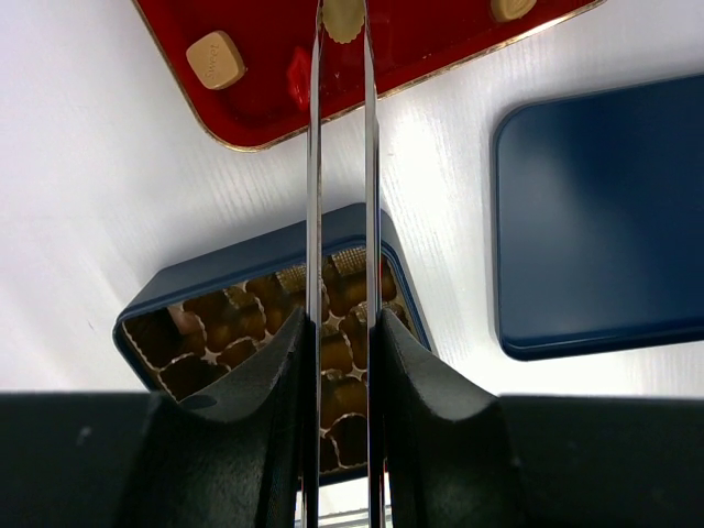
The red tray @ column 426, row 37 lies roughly 0.172 meters from the fingertips.
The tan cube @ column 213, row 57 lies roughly 0.170 meters from the fingertips.
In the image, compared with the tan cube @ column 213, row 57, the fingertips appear lower.
